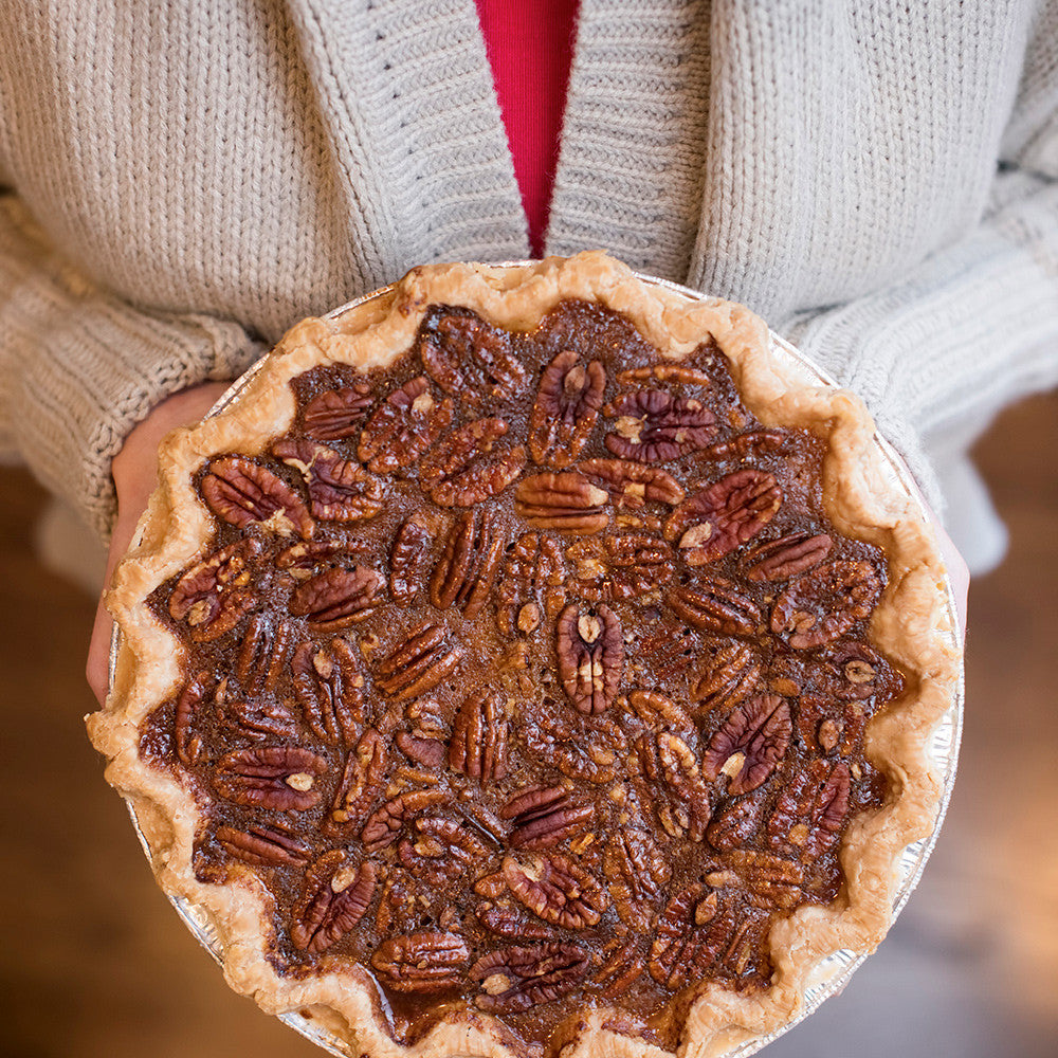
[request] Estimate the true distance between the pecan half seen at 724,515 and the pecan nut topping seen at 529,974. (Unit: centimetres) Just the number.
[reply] 13.9
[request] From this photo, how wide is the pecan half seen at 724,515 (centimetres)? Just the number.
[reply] 1.8
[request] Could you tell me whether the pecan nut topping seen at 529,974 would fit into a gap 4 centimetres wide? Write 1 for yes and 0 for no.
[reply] 1
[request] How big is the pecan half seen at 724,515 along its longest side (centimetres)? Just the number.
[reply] 3.2
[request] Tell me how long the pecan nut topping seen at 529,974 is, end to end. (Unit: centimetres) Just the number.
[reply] 3.0
